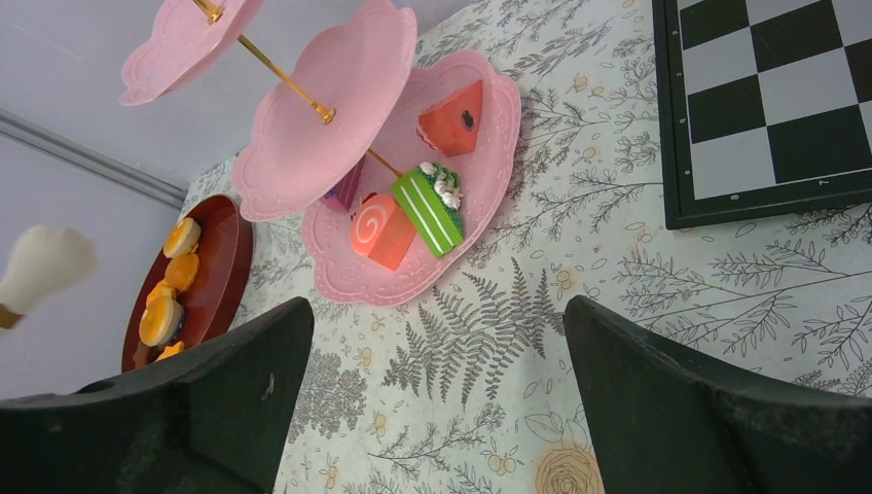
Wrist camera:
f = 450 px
> Need to know the nearer one: the green striped slice located at column 412, row 190 or the plate located at column 353, row 280.
The green striped slice.
> Estimate the actual length of the green striped slice located at column 412, row 190.
7.1 cm.
> I'm curious how wide the green striped slice located at column 412, row 190 is.
2.8 cm.
